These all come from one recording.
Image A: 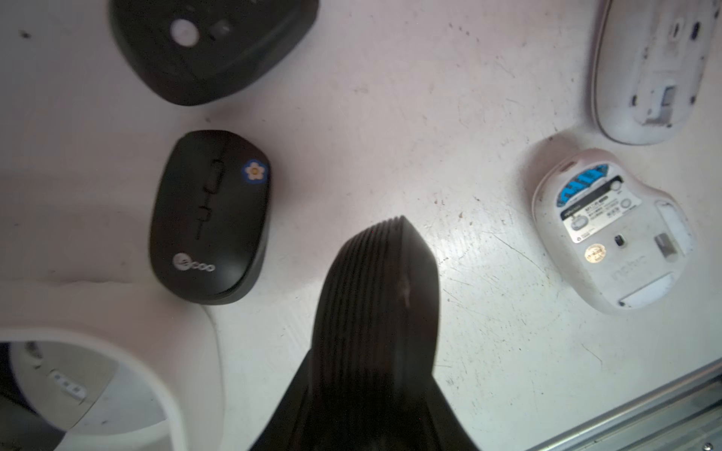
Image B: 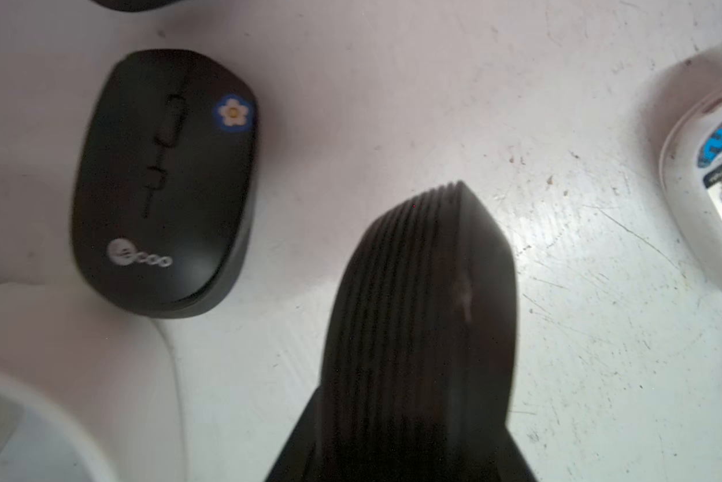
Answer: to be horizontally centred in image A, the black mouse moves right.
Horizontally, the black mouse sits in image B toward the left.
